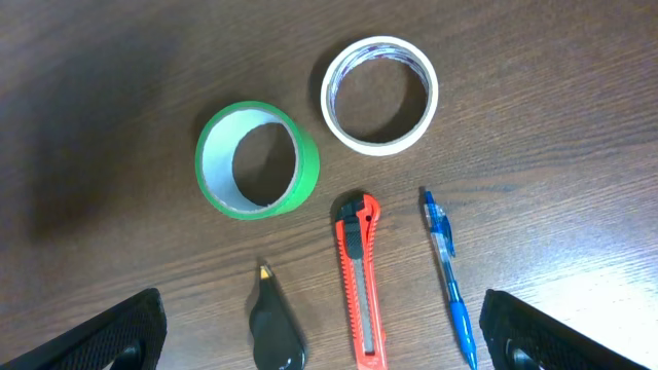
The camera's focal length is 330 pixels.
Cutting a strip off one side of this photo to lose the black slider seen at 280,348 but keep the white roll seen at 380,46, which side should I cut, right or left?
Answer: Left.
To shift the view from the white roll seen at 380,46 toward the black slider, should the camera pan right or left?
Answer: Left.
